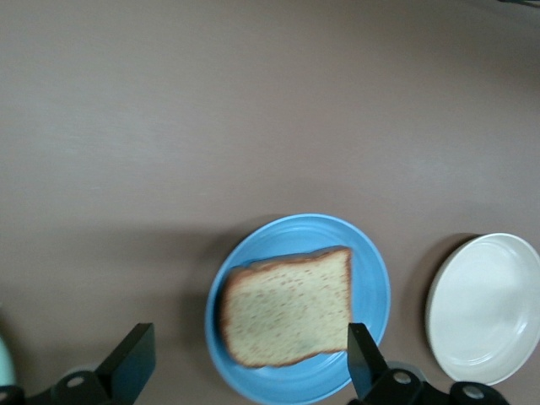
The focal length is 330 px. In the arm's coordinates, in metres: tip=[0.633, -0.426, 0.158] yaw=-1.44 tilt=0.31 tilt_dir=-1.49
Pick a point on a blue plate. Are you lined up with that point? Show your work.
Blue plate: at (312, 380)
Where the gripper would land: (210, 253)
Error right in the picture: about 0.103 m
Error up in the picture: about -0.149 m
Picture right, in the arm's axes = (cos(yaw), sin(yaw)) = (cos(-1.44), sin(-1.44)) = (0.130, -0.991)
Picture up, in the arm's axes = (-sin(yaw), cos(yaw)) = (0.991, 0.130)
Move = error right * picture right + error up * picture up = 0.103 * (0.130, -0.991) + (-0.149) * (0.991, 0.130) = (-0.134, -0.121) m
Target = tip + move = (0.633, -0.426) + (-0.134, -0.121) = (0.499, -0.547) m
Length of the move = sqrt((-0.134)^2 + (-0.121)^2) = 0.181 m
Lined up (within 0.02 m)? 0.181 >= 0.02, so no
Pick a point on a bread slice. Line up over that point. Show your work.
Bread slice: at (285, 314)
Where the gripper would land: (210, 253)
Error right in the picture: about 0.069 m
Error up in the picture: about -0.064 m
Picture right, in the arm's axes = (cos(yaw), sin(yaw)) = (cos(-1.44), sin(-1.44)) = (0.130, -0.991)
Picture up, in the arm's axes = (-sin(yaw), cos(yaw)) = (0.991, 0.130)
Move = error right * picture right + error up * picture up = 0.069 * (0.130, -0.991) + (-0.064) * (0.991, 0.130) = (-0.054, -0.077) m
Target = tip + move = (0.633, -0.426) + (-0.054, -0.077) = (0.579, -0.503) m
Length of the move = sqrt((-0.054)^2 + (-0.077)^2) = 0.094 m
Lined up already (within 0.02 m)? 0.094 >= 0.02, so no
